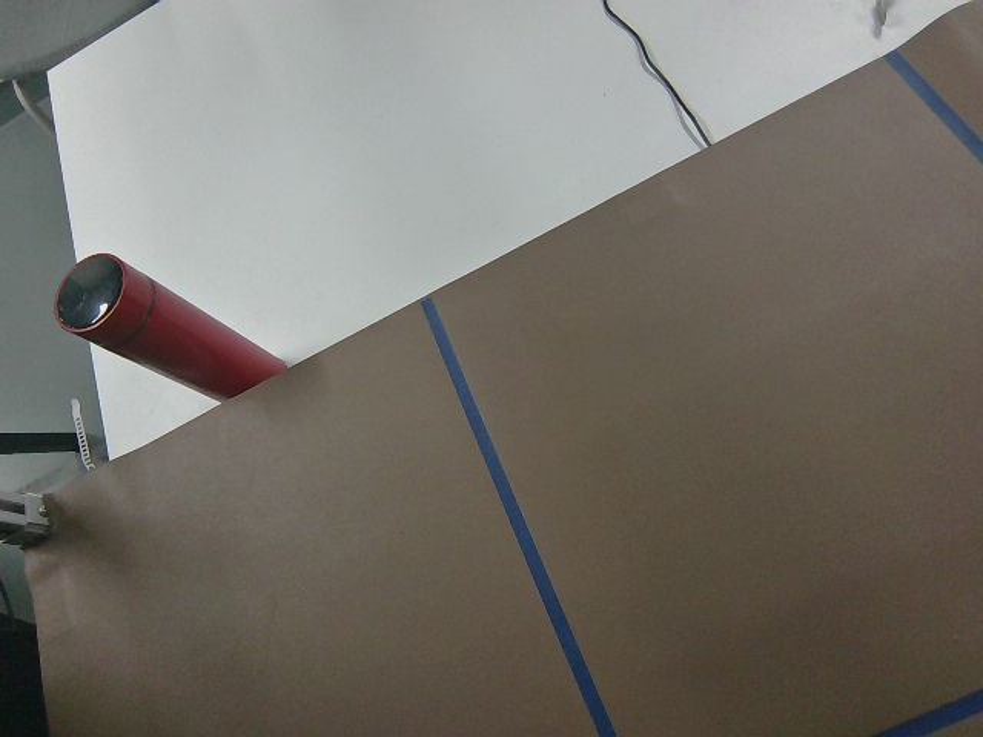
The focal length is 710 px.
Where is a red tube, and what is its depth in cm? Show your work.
Position in the image: (111, 306)
Edges: (148, 368), (188, 302)
Size in the image = √((188 − 148)² + (368 − 302)²) = 77 px
Physical size ≈ 6.0 cm
Distance = focal length × physical size / size in the image = 710 × 6.0 / 77 = 55.3 cm
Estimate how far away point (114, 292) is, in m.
0.51
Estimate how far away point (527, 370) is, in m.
0.53
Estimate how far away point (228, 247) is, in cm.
79.1
